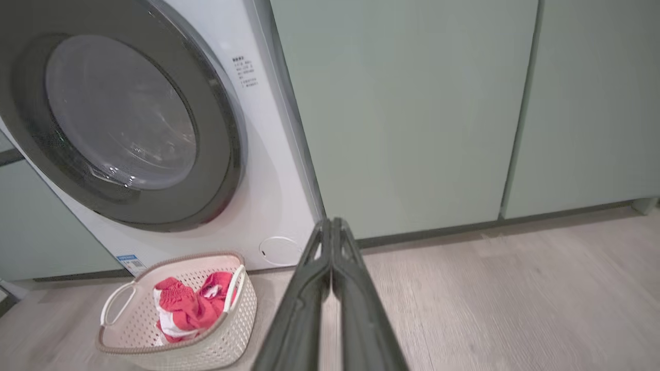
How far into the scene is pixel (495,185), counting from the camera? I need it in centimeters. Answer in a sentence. The camera sees pixel (495,185) at a depth of 57.1 centimeters.
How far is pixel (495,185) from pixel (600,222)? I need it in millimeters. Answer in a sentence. The distance separating pixel (495,185) and pixel (600,222) is roughly 387 millimeters.
